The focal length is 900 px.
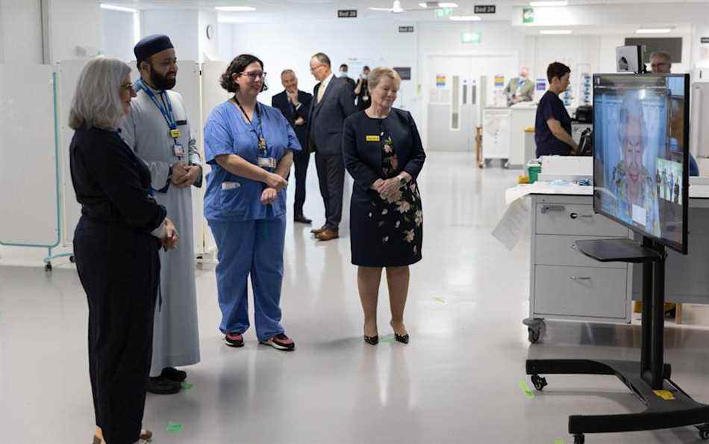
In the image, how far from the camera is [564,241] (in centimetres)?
478

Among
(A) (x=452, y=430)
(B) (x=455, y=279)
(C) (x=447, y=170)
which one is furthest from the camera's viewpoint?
(C) (x=447, y=170)

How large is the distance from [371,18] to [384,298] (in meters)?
14.3

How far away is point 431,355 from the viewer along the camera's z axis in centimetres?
467

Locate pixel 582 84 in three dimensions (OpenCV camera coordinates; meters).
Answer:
(4.89, -2.95, 19.31)

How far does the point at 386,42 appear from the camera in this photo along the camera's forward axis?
1975 cm

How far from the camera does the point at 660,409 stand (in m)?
3.49

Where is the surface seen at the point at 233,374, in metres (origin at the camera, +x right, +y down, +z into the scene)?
(-0.58, 0.74, 4.36)

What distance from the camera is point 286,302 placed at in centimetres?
583

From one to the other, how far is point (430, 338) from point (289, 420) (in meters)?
1.41

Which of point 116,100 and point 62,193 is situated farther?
point 62,193

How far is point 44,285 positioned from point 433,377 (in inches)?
128

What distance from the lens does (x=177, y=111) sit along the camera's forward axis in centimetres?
405

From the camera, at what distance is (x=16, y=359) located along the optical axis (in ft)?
15.2

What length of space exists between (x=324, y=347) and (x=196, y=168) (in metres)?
1.32

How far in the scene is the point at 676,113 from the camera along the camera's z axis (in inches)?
128

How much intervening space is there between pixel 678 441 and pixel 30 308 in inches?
156

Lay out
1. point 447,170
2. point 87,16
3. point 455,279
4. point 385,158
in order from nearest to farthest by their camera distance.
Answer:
point 385,158 < point 455,279 < point 87,16 < point 447,170

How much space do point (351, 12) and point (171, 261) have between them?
42.6 feet

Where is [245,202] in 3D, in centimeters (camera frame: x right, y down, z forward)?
(-55, -10, 455)

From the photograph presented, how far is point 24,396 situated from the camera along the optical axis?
4062 millimetres

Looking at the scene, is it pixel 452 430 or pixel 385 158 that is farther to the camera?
pixel 385 158

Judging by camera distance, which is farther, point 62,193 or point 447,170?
point 447,170
